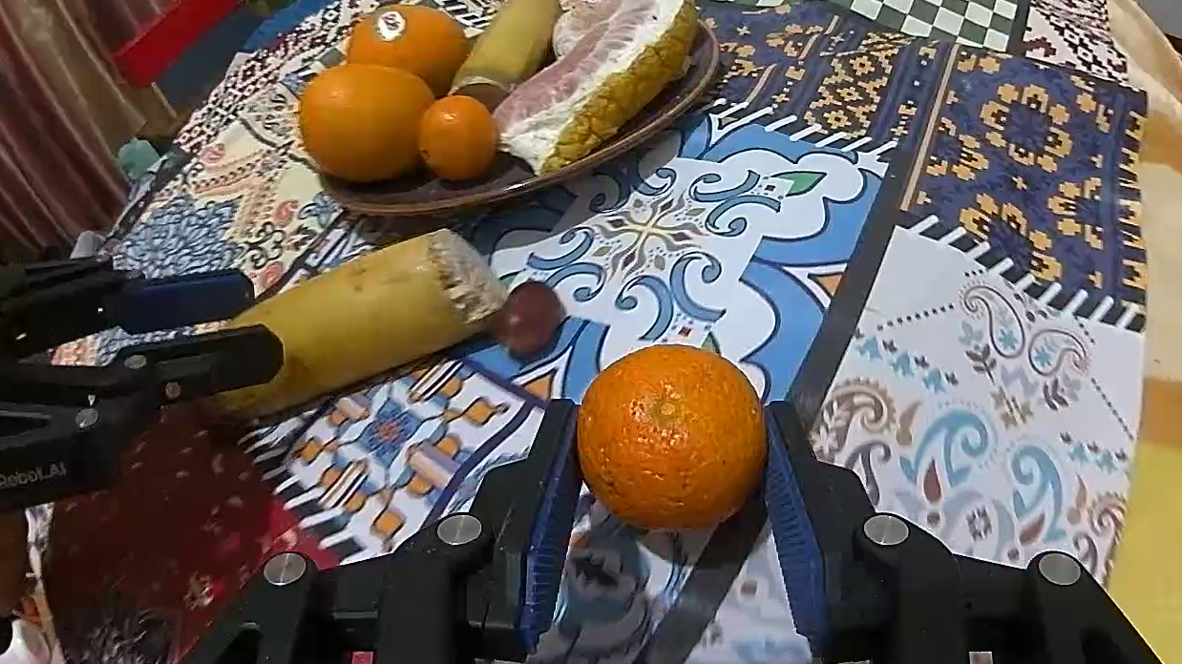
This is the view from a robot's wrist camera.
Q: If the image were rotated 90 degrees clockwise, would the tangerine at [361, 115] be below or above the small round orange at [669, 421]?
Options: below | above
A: above
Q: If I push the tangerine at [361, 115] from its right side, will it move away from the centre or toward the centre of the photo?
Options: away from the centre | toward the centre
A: away from the centre
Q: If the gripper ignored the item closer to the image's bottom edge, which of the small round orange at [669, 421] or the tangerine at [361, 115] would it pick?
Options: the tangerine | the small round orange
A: the tangerine
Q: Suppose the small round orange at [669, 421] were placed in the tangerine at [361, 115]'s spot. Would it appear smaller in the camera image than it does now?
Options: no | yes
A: yes
